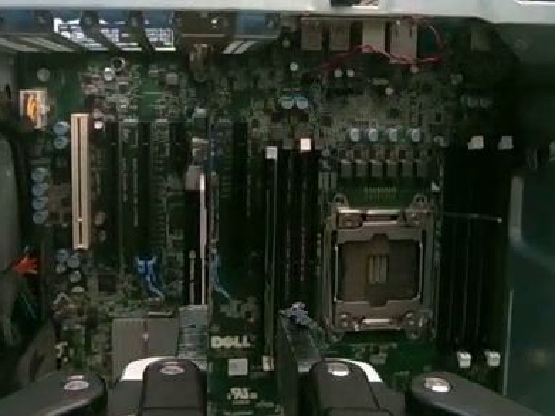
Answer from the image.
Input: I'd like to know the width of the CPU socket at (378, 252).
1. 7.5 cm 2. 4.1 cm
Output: 1.
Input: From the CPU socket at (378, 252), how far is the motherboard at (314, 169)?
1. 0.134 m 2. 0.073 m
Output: 2.
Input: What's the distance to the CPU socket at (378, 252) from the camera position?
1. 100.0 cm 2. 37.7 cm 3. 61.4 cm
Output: 2.
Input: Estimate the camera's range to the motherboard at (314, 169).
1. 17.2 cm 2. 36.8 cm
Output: 2.
